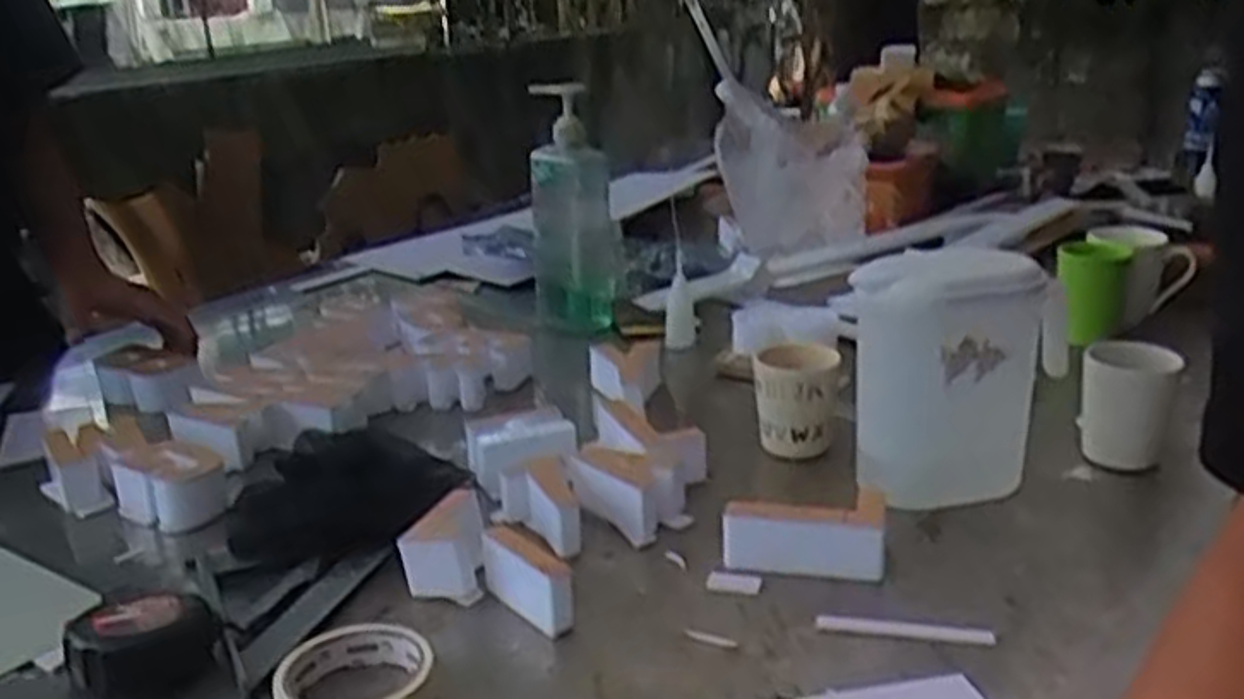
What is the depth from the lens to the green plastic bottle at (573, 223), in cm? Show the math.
Edges: (568, 81), (580, 333)
True size across the line of sight: about 28.5 cm
Size in the image = sqrt((580 - 568)^2 + (333 - 81)^2) = 252 px
Focal length: about 1070 px
Distance = focal length * true size / size in the image = 1070 * 28.5 / 252 = 121.0 cm
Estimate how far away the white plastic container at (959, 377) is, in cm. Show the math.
Edges: (959, 246), (959, 506)
True size across the line of sight: about 20.0 cm
Size in the image = 506 - 246 = 260 px
Distance = focal length * true size / size in the image = 1070 * 20.0 / 260 = 82.3 cm
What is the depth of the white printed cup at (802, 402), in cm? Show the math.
Edges: (796, 343), (796, 460)
True size across the line of sight: about 10.2 cm
Size in the image = 460 - 343 = 117 px
Distance = focal length * true size / size in the image = 1070 * 10.2 / 117 = 93.3 cm
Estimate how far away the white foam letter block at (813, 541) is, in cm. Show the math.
Edges: (721, 531), (885, 534)
True size across the line of sight: about 11.6 cm
Size in the image = sqrt((885 - 721)^2 + (534 - 531)^2) = 164 px
Distance = focal length * true size / size in the image = 1070 * 11.6 / 164 = 75.7 cm
